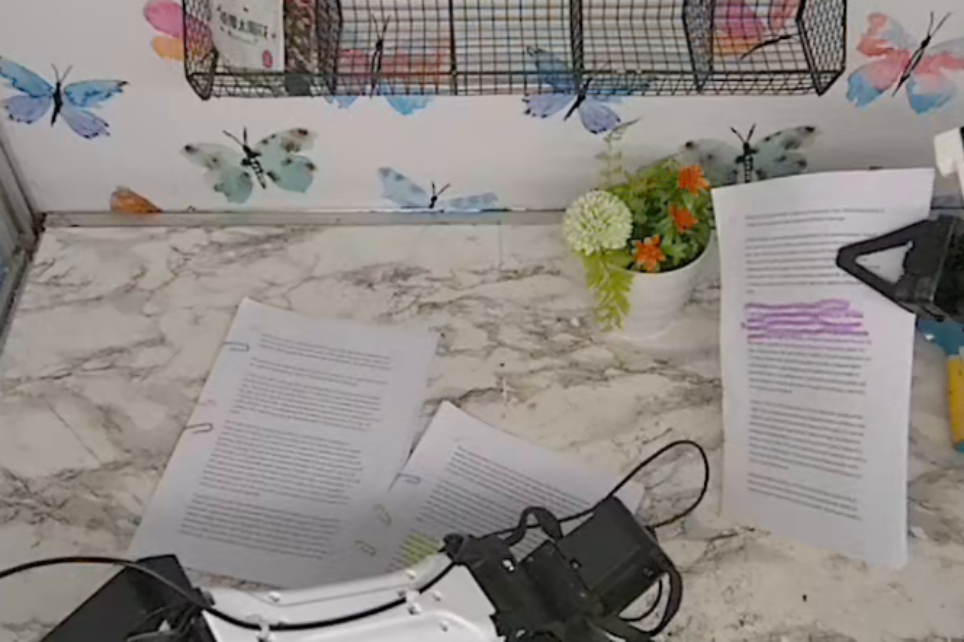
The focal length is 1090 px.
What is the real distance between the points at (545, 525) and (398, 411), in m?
0.387
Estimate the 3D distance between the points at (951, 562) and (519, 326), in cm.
46.4
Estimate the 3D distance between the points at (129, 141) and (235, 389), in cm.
31.3
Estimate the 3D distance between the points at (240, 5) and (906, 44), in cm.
65.8
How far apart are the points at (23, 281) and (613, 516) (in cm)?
81.7
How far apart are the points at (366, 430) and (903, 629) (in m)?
0.510
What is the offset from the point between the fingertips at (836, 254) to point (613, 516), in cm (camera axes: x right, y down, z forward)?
-19.1, 17.4, -15.8
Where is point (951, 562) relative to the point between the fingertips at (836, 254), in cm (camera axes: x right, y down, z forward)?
14.0, 26.5, 12.3
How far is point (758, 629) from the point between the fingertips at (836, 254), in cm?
32.5
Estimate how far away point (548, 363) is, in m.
1.107
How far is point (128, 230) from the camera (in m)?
1.249
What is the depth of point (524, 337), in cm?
112.8
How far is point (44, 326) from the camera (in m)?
1.147
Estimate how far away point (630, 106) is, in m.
1.174
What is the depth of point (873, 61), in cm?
112.1
